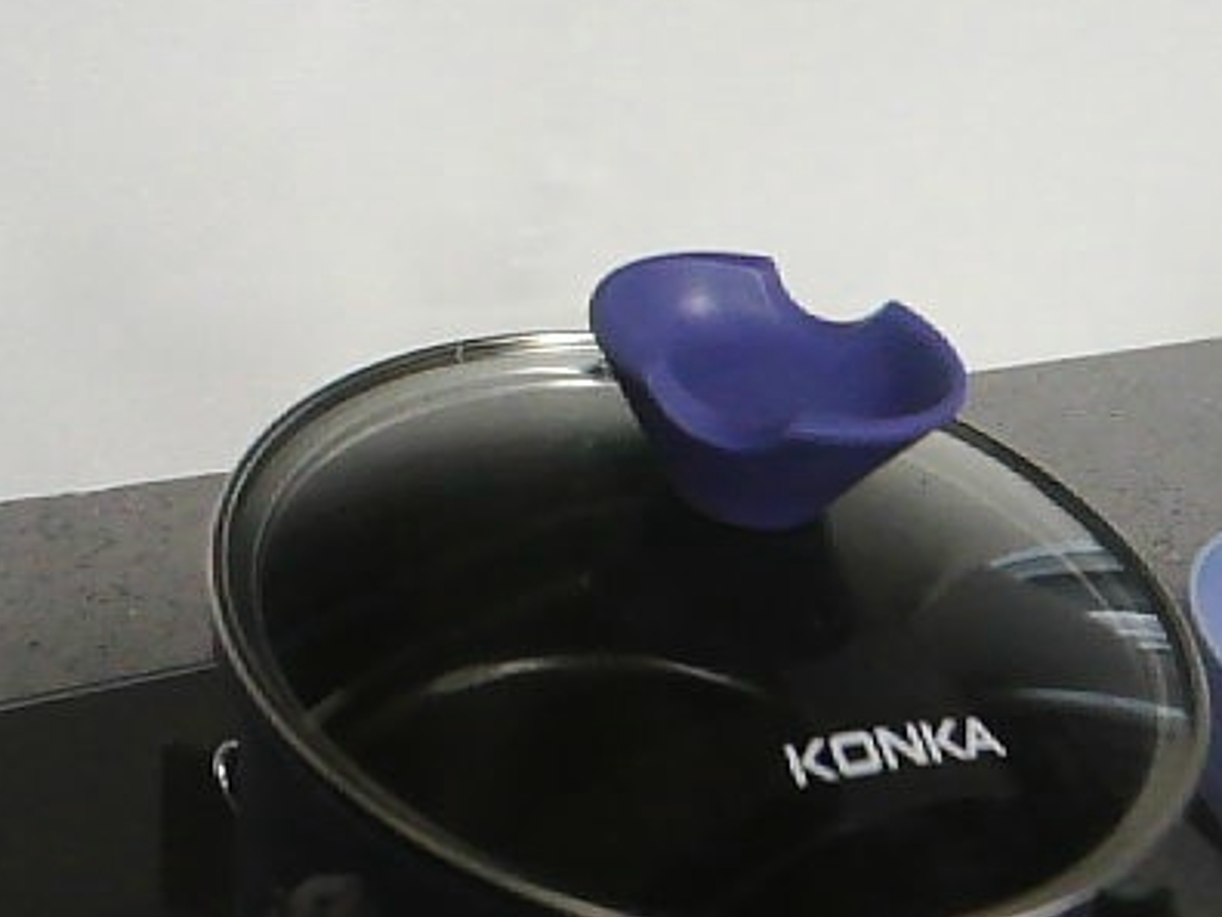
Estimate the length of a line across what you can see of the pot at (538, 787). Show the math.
True span ≈ 12.1 cm
Opposite edges: (243, 718), (1069, 913)
Apparent span = √((1069 − 243)² + (913 − 718)²) = 849 px
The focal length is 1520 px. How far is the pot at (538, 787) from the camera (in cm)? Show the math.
Distance = focal length × true span / apparent span = 1520 × 12.1 / 849 = 21.7 cm
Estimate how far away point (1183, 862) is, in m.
0.444
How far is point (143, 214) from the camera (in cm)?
44.3
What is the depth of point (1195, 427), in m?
0.682
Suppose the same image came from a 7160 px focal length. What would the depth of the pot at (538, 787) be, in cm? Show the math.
Distance = focal length × true span / apparent span = 7160 × 12.1 / 849 = 102.0 cm
